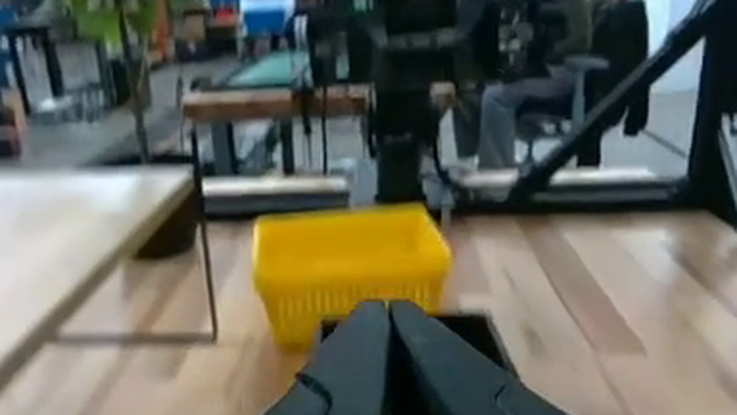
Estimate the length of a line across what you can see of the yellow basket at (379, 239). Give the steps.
True size ≈ 14.7 cm
Edges: (256, 285), (448, 268)
Size in the image = √((448 - 256)² + (285 - 268)²) = 193 px
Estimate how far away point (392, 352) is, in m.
0.085
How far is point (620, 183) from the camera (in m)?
0.791
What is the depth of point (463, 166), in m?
0.785
